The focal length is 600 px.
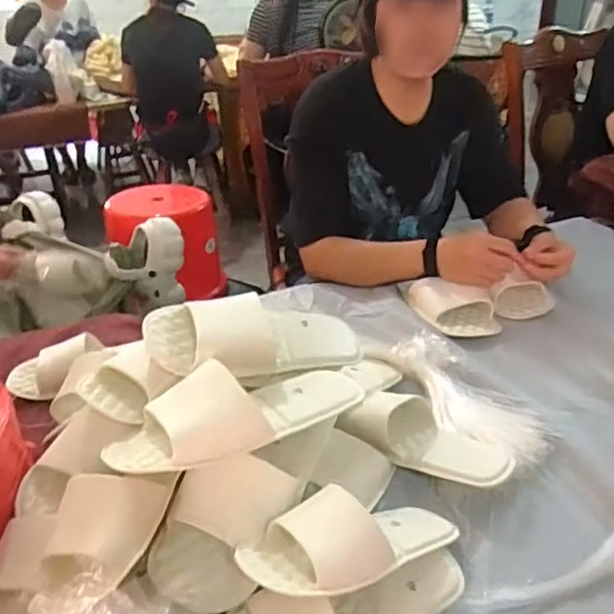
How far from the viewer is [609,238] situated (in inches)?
43.13

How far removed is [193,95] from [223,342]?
175.6 cm

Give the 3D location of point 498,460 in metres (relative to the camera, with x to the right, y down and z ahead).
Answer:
(0.207, 0.166, 0.653)

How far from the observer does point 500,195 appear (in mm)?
1200

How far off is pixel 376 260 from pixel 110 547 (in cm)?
64.5

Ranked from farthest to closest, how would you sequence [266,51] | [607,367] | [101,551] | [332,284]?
[266,51] > [332,284] > [607,367] > [101,551]

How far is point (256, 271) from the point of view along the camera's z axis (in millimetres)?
2136

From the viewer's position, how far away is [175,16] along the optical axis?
6.716 ft

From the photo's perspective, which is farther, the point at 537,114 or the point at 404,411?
the point at 537,114

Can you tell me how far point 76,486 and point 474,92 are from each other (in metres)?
0.942

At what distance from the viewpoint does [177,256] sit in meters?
1.166

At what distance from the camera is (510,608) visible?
53.9cm

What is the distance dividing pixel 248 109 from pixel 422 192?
0.535 m

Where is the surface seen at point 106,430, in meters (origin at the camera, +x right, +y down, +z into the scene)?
(-0.208, 0.128, 0.626)

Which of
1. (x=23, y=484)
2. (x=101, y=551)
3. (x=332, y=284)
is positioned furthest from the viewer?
(x=332, y=284)

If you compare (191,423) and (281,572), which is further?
(191,423)

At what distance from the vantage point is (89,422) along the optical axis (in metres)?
0.632

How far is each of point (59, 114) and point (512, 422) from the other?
2.186 meters

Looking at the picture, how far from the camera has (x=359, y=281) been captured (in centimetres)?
103.5

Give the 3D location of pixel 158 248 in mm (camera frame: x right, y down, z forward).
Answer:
(-282, -111, 1144)

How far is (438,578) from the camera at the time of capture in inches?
21.64

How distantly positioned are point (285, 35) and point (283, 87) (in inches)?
32.45

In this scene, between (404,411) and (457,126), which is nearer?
(404,411)
